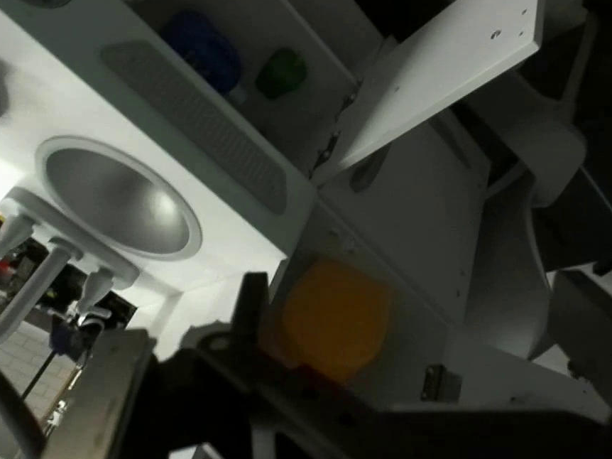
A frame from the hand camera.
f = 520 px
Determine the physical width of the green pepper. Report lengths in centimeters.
6.4
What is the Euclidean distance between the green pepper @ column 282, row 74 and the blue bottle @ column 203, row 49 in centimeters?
9.6
